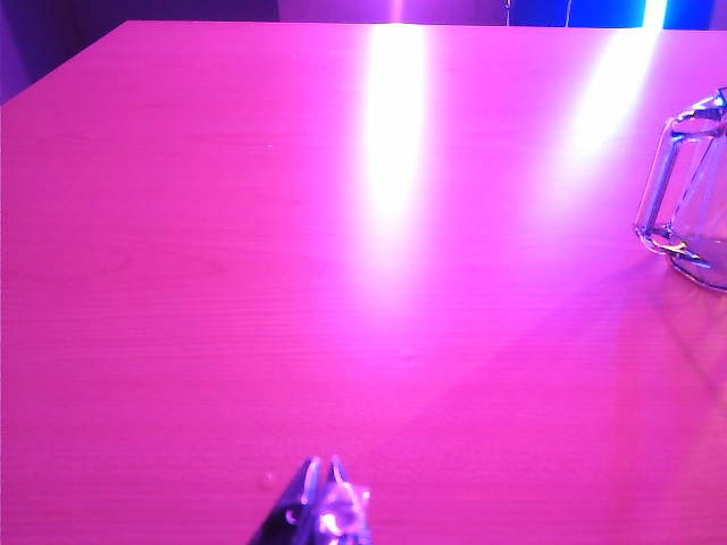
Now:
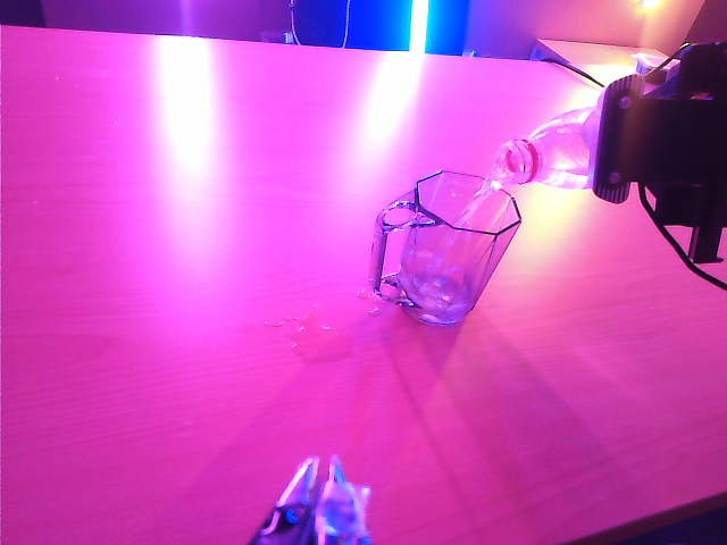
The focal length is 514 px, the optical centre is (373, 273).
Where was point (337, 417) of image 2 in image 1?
[596, 376]
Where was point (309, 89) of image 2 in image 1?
[531, 61]
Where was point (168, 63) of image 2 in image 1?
[385, 44]
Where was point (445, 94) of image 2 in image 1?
[694, 65]
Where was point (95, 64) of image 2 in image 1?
[323, 46]
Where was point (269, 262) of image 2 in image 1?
[496, 209]
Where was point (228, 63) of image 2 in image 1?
[443, 42]
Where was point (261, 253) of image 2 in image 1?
[487, 201]
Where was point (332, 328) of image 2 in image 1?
[578, 280]
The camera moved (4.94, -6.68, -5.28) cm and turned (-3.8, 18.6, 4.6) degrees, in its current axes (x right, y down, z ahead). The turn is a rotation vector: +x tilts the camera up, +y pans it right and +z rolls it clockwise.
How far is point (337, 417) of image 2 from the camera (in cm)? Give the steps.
In image 1: (596, 376)
Lens distortion: small
Corrected for the turn = (596, 376) rotated by (3.8, -18.6, -4.6) degrees = (421, 324)
Shift in y = 324 − 417 = -93 px
Pixels from centre = 324 − 273 = 51 px
Depth = (focal length × move down − pixels from centre × move ahead) / shift = (514 × (-6.68) − 51 × (-5.28)) / (-93) = (-3433.52 − (-269.28)) / (-93) = -3164.24 / (-93) = 34.0 cm
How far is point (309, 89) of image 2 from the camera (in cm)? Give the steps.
In image 1: (531, 61)
Lens distortion: small
Corrected for the turn = (531, 61) rotated by (3.8, -18.6, -4.6) degrees = (343, 24)
Shift in y = 24 − 89 = -65 px
Pixels from centre = 24 − 273 = -249 px
Depth = (focal length × move down − pixels from centre × move ahead) / shift = (514 × (-6.68) − (-249) × (-5.28)) / (-65) = (-3433.52 − 1314.72) / (-65) = -4748.24 / (-65) = 73.0 cm
